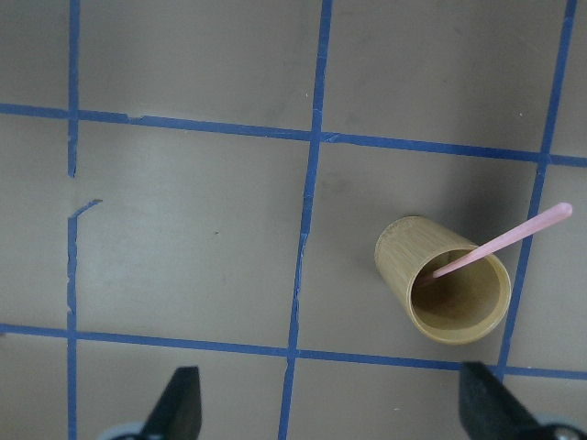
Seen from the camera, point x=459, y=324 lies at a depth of 36.0 cm.
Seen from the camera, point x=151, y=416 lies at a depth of 11.3 cm.
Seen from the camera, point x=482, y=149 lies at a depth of 43.8 cm.
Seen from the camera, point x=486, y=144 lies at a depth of 43.8 cm.
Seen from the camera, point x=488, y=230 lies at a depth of 45.4 cm.
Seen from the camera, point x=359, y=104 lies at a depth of 42.9 cm.
